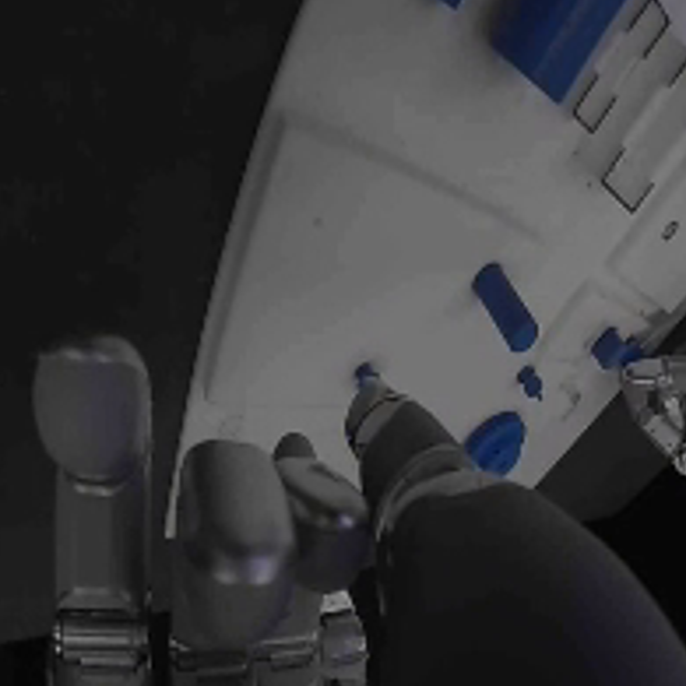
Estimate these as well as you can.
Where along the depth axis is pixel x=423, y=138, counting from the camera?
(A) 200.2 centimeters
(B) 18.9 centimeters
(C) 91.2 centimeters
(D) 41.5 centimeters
B
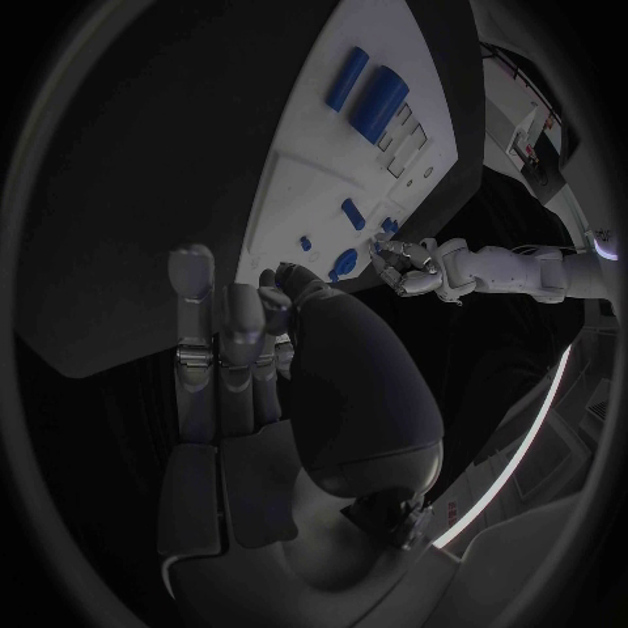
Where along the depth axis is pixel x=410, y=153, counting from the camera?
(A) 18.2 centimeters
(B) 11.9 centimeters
A
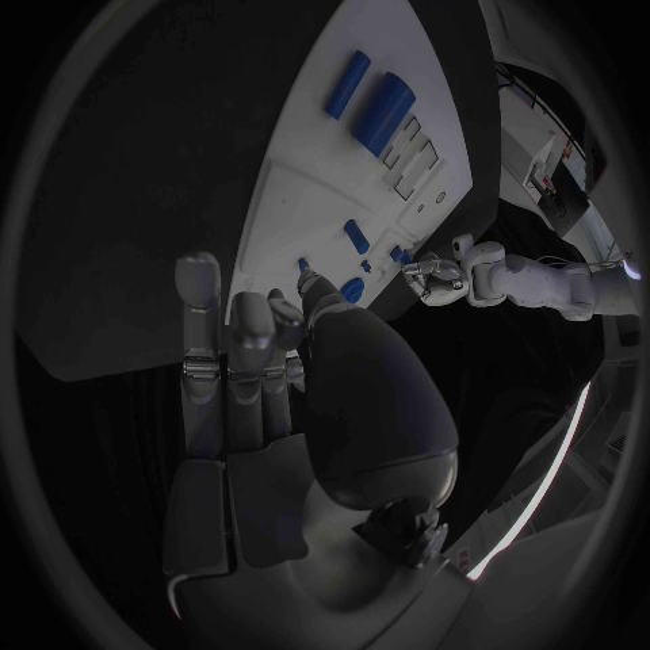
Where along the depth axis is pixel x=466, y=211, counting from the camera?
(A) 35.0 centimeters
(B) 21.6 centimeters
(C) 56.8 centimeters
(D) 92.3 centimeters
A
